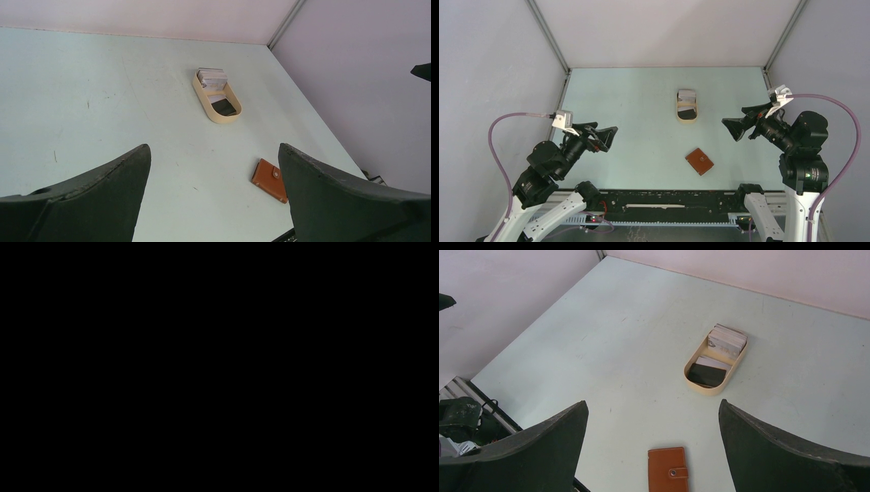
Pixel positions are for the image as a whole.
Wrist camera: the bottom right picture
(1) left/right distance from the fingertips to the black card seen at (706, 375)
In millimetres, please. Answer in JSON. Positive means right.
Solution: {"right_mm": 127}
